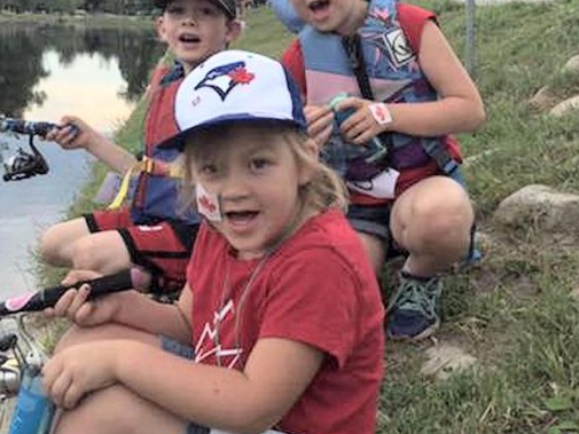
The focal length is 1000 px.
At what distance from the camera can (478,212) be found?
411 cm

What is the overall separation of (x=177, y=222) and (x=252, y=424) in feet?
5.87

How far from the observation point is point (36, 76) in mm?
24417

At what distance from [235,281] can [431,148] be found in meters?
1.40

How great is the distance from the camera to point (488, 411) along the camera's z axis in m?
2.68

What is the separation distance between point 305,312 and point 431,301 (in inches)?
57.2

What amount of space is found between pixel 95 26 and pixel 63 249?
72932 mm

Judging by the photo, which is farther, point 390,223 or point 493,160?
point 493,160

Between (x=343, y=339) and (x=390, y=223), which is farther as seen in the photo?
(x=390, y=223)

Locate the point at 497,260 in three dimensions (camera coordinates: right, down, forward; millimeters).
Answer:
(744, 156, 3574)

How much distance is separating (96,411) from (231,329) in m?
0.32

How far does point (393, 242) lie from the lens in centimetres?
346

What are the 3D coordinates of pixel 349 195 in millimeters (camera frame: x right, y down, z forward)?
(203, -74, 3395)

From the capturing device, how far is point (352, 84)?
3.43m

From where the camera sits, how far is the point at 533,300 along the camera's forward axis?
3230 mm

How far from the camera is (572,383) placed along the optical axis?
2.70m

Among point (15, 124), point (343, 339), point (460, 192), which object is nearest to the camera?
point (343, 339)

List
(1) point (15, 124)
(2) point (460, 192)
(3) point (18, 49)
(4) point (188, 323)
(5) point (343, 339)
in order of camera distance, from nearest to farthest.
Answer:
(5) point (343, 339) < (4) point (188, 323) < (2) point (460, 192) < (1) point (15, 124) < (3) point (18, 49)

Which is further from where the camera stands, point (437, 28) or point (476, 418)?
point (437, 28)

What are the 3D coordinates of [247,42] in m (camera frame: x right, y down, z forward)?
(-0.82, -3.36, 19.21)

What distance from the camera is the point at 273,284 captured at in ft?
6.54

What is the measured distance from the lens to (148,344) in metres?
2.28

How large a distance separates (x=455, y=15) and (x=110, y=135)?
4619mm
